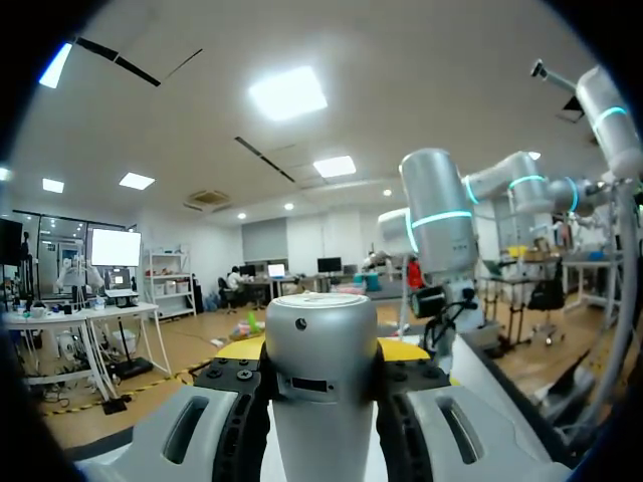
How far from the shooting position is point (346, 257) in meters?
5.083

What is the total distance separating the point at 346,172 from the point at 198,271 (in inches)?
166.67

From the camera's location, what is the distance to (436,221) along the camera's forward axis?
266 millimetres

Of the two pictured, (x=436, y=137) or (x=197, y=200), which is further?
(x=197, y=200)

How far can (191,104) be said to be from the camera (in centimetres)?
144.3

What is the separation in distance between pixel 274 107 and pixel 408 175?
199.5cm

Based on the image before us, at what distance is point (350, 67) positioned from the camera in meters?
1.357

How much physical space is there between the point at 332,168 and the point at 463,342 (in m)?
3.317

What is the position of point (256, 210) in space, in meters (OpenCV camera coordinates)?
(-1.685, -0.919, 4.900)

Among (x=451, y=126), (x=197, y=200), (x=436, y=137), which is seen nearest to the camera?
(x=451, y=126)

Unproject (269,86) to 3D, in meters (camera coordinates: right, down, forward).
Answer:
(-0.494, -1.407, 1.412)

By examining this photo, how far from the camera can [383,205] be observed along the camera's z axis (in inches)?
197.28

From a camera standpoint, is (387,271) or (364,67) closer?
(364,67)

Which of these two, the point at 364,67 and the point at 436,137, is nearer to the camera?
the point at 364,67

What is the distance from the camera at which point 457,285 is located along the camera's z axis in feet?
0.835

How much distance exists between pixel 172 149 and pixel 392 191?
4249 mm

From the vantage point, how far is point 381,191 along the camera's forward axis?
14.457ft

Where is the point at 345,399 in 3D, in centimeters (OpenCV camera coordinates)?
(0.8, 6.2, 7.2)

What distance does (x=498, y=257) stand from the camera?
399.6 centimetres

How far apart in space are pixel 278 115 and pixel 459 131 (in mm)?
2358

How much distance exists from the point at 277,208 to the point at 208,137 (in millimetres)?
2947

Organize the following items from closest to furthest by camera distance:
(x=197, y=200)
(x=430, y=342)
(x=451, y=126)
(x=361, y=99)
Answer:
(x=430, y=342), (x=361, y=99), (x=451, y=126), (x=197, y=200)

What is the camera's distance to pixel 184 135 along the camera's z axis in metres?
1.867
